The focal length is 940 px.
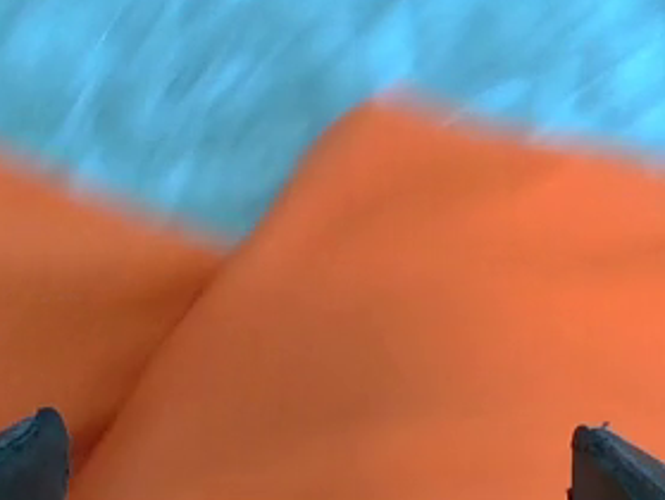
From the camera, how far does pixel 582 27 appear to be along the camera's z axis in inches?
12.21

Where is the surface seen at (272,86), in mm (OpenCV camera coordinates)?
(-16, -44, 259)

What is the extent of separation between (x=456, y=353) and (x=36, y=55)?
5.56 inches

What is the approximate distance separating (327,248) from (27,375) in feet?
0.284

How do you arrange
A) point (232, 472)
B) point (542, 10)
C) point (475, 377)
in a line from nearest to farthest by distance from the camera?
1. point (232, 472)
2. point (475, 377)
3. point (542, 10)

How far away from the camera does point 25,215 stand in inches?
8.94

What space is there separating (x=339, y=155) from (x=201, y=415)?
0.082 metres

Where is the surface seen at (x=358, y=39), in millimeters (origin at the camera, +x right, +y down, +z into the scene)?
(8, -60, 273)

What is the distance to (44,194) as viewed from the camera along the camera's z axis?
0.753 ft

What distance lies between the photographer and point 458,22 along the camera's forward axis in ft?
0.946

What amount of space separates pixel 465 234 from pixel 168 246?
0.301 feet

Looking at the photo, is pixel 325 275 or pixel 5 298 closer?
pixel 5 298

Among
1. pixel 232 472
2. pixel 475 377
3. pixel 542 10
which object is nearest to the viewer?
pixel 232 472

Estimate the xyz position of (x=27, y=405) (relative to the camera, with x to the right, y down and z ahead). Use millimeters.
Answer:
(-73, 38, 223)

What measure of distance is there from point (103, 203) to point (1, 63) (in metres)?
0.040

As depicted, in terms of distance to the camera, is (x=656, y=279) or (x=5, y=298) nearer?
(x=5, y=298)

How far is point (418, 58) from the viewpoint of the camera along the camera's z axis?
28.1 cm

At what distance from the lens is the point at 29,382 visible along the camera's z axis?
0.734ft

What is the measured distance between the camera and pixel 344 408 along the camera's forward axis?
0.852 feet

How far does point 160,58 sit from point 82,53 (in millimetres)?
20

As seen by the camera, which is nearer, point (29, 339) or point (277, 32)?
point (29, 339)

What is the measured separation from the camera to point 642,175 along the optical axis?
317 millimetres

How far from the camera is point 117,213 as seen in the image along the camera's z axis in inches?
9.35
